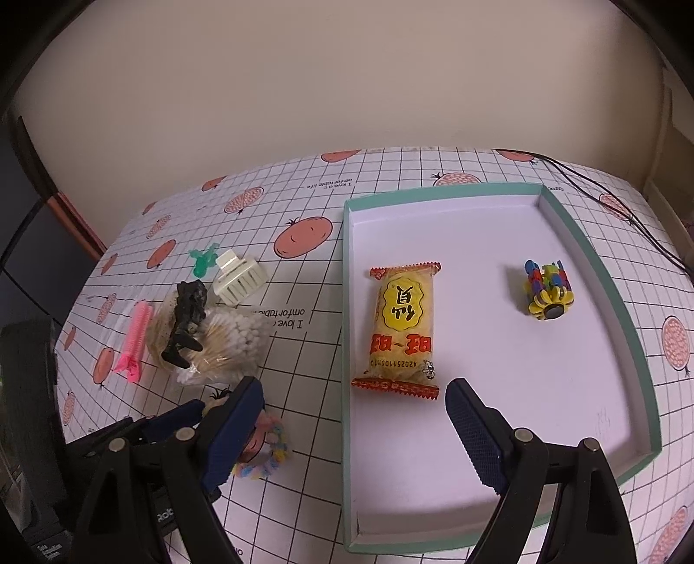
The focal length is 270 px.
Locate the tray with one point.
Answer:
[607, 278]

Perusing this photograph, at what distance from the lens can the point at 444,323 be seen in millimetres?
194

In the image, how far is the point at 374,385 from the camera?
16.6cm

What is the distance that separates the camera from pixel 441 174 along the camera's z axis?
0.309m

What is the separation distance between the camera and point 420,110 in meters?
0.346

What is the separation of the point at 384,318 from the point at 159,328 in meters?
0.207

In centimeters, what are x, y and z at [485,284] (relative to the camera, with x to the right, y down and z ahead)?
(11.1, -1.8, 20.3)

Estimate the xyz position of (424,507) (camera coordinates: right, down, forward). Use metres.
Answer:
(0.045, 0.125, 0.127)

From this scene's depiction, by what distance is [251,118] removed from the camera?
40.4 cm

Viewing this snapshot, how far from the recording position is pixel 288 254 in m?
0.279

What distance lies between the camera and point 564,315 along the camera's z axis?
0.555 ft

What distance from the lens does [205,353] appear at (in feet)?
0.612

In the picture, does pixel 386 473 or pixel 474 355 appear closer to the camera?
pixel 386 473

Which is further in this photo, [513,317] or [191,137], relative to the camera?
[191,137]

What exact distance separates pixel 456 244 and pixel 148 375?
1.179 feet

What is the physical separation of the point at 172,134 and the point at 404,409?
741mm

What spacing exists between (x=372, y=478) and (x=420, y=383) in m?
0.070

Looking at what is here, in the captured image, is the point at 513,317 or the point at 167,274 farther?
the point at 167,274
